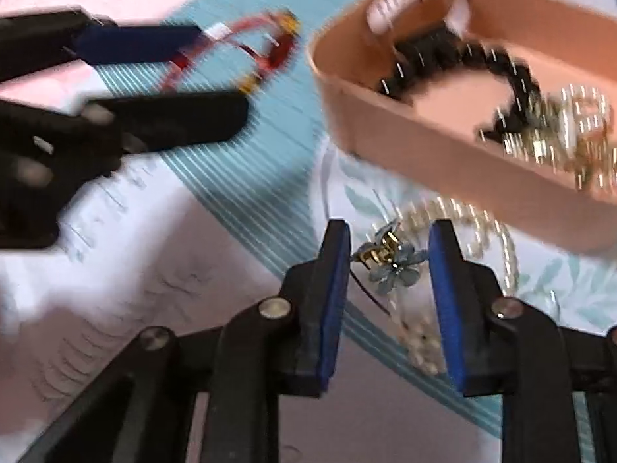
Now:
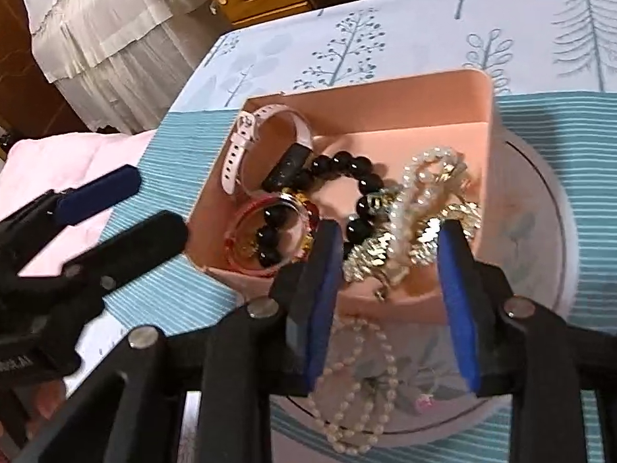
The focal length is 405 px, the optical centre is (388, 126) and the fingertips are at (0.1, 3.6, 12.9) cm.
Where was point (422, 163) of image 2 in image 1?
[577, 96]
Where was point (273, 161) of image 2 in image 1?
[416, 27]
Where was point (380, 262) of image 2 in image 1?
[543, 158]
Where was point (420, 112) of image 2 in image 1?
[587, 54]
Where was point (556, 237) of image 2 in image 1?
out of view
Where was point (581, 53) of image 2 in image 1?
out of view
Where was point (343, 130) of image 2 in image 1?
[501, 34]
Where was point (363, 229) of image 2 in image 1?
[517, 126]
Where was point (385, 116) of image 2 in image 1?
[552, 41]
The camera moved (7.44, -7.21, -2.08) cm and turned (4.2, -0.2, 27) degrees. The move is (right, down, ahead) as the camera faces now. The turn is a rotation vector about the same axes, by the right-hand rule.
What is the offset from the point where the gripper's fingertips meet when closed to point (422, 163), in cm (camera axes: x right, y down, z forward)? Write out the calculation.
Same point in image 1: (577, 96)
Lens distortion: too large to triangulate
Estimated depth ≈ 23.9 cm
Right of the camera = (x - centre x) × depth / focal length = (422 - 388) × 23.9 / 405 = 2.0 cm
Down from the camera = (y - centre y) × depth / focal length = (163 - 126) × 23.9 / 405 = 2.2 cm
From the fingertips = (right, down, depth) - fingertips = (2.0, 2.2, 23.9) - (0.1, 3.6, 12.9) = (1.9, -1.4, 11.0) cm
Between the fingers? no
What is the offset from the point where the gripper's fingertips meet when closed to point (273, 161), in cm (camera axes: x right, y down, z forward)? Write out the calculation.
Same point in image 1: (416, 27)
Lens distortion: small
With the camera's turn undone = (416, 27) rotated by (-4.2, 0.2, -27) degrees = (376, 55)
Shift in y = 55 - 161 = -106 px
Pixels from centre = 55 - 126 = -71 px
Depth = (focal length × move down - pixels from centre × move ahead) / shift = (405 × (-7.21) - (-71) × (-2.08)) / (-106) = (-2920.05 - 147.68) / (-106) = -3067.73 / (-106) = 28.9 cm
Right of the camera ≈ -8.5 cm
Down from the camera ≈ 2.6 cm
From the fingertips = (right, down, depth) - fingertips = (-8.5, 2.6, 28.9) - (0.1, 3.6, 12.9) = (-8.6, -1.0, 16.0) cm
Between the fingers? no
